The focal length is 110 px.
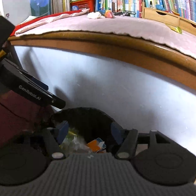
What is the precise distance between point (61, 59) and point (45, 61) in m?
0.130

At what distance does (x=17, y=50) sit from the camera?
57.7cm

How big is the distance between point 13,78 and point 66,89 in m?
0.400

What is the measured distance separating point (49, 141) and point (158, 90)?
0.268 metres

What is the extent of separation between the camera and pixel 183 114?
0.799ft

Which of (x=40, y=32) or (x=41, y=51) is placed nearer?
(x=40, y=32)

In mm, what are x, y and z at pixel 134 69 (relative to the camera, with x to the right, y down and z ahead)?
(89, -70, 259)

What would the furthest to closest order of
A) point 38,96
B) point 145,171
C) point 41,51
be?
point 41,51 → point 38,96 → point 145,171

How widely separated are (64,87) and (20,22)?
0.645 meters

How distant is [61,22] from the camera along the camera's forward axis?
0.372m

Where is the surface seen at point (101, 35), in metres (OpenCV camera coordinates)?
(0.009, -0.128, 0.206)

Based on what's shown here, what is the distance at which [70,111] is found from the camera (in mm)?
372

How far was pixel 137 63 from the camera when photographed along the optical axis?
0.702 feet

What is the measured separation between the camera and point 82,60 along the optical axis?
1.108ft

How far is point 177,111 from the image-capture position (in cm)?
25.1

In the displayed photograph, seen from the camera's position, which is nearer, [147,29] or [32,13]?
[147,29]

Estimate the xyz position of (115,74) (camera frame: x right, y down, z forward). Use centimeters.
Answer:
(4.9, -6.4, 30.4)

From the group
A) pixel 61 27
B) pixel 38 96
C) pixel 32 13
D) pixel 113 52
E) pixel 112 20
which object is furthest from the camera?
pixel 32 13

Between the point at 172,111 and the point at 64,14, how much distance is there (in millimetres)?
706

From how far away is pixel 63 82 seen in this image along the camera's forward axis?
49.0 centimetres

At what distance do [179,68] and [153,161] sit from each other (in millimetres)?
189

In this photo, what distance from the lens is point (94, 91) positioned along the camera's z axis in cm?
40.2

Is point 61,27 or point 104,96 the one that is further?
point 104,96
